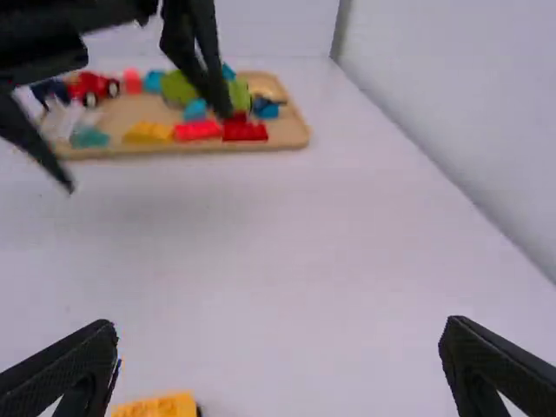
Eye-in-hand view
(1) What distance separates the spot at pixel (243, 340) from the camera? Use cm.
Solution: 27.8
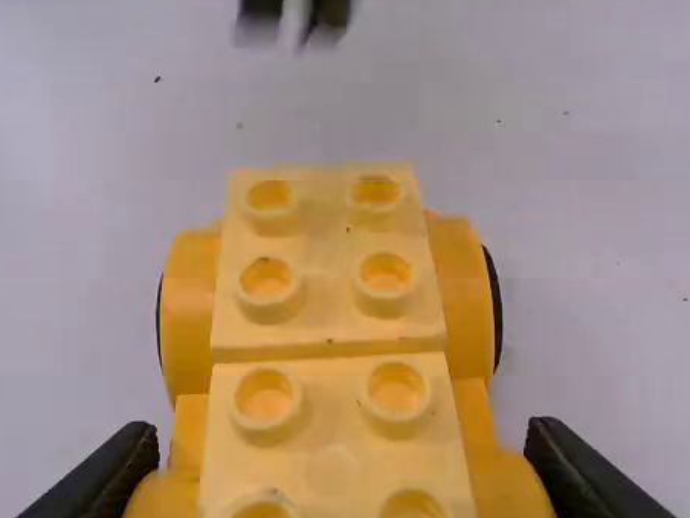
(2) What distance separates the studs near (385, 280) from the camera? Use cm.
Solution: 8.6
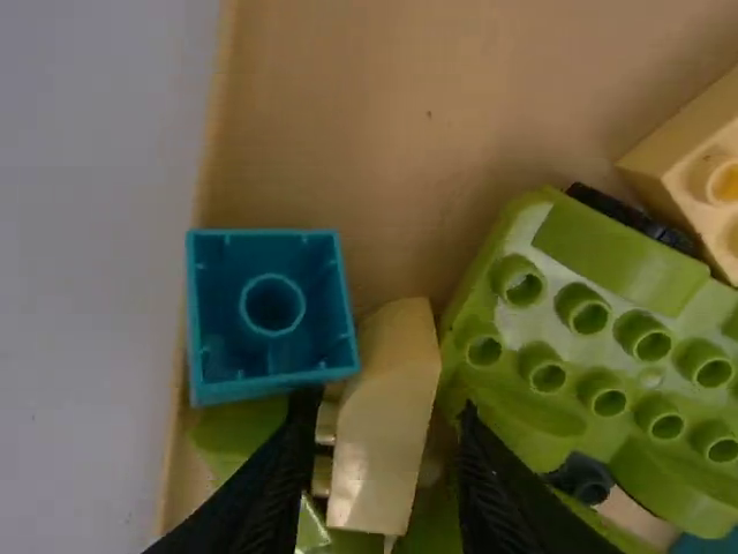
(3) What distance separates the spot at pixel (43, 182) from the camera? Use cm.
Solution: 11.6
